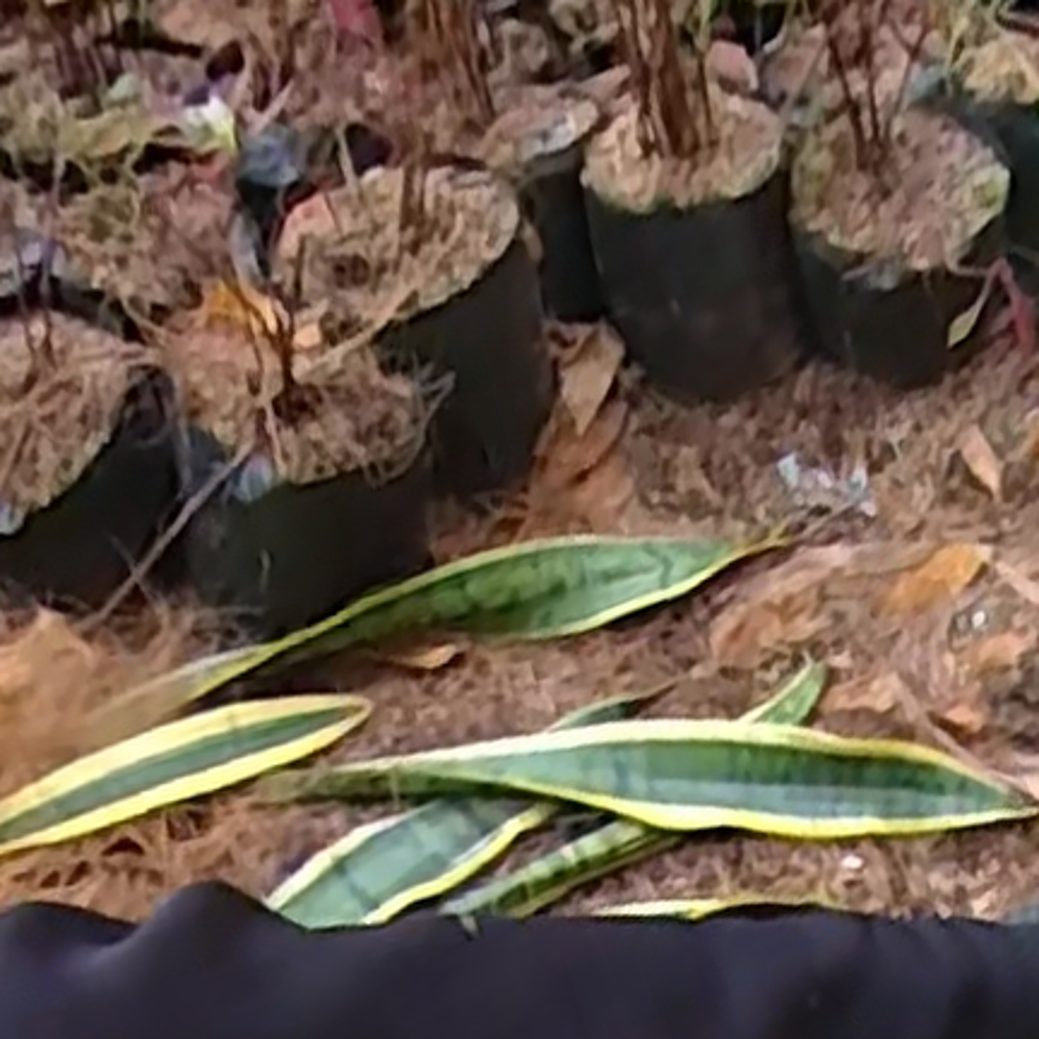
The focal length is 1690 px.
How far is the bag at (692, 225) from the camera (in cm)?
87.8
